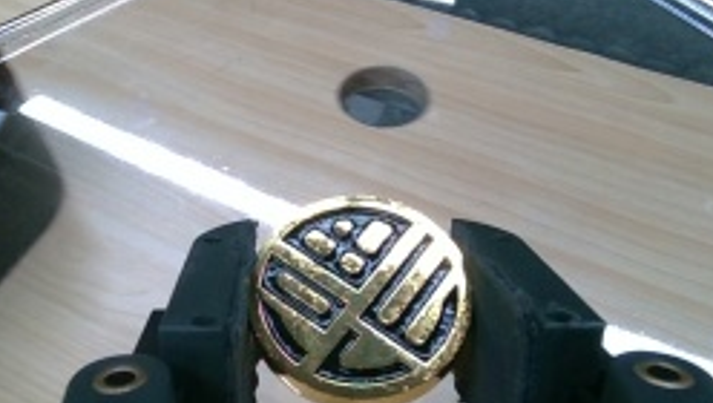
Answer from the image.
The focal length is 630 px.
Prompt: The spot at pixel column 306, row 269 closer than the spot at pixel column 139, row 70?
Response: Yes.

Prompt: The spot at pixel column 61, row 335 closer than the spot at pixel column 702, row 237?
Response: Yes.

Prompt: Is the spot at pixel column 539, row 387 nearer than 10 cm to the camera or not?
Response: Yes.

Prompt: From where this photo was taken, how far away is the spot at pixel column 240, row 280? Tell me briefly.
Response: 8.2 cm, roughly.

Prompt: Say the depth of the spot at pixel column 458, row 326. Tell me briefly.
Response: Close to 8.6 cm.

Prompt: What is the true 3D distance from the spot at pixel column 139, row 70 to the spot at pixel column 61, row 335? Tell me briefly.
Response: Roughly 17.0 cm in a straight line.

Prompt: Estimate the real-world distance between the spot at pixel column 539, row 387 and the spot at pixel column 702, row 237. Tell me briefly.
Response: Around 26.3 cm.

